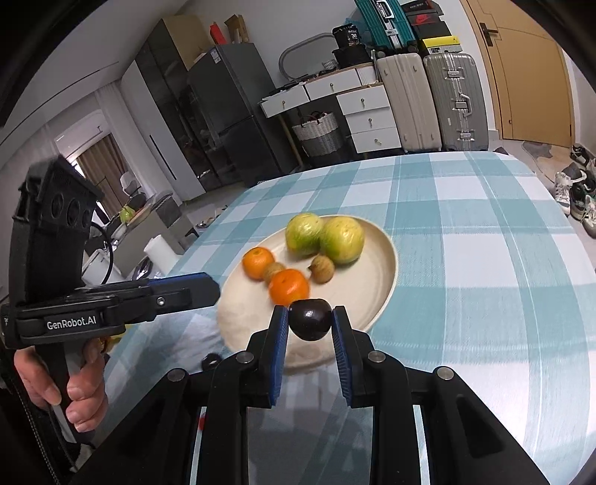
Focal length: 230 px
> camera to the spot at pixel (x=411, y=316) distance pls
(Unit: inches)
About 7.4 inches
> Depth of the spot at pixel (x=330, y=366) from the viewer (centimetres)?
About 18.3 centimetres
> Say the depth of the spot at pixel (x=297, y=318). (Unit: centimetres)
About 11.6 centimetres
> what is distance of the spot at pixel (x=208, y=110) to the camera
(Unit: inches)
About 75.6 inches
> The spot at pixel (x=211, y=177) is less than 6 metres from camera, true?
Yes
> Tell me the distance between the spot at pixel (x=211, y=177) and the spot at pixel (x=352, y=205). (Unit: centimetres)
About 307.3 centimetres
